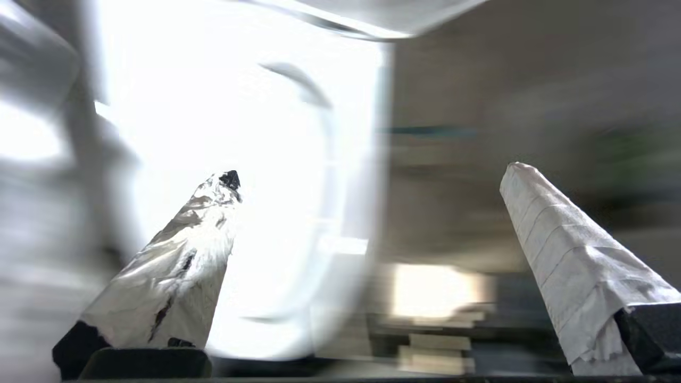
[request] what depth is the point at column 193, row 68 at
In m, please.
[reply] 0.393
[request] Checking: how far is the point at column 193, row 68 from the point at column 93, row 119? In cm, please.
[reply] 13.2
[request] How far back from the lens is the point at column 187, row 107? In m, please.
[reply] 0.404
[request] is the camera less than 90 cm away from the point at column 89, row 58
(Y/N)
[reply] Y.
